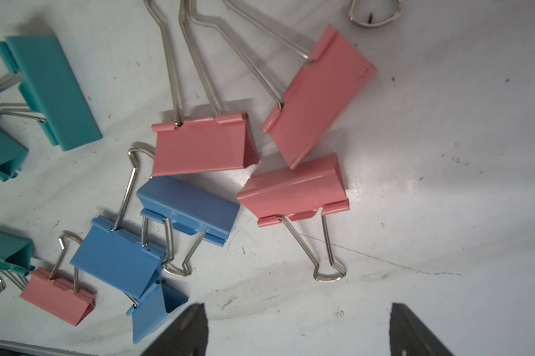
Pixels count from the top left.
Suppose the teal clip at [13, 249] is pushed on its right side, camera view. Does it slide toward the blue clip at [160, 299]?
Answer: no
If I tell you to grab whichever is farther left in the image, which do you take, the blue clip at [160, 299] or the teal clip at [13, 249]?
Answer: the teal clip
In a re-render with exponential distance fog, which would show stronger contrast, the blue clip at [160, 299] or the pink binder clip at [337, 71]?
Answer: the pink binder clip
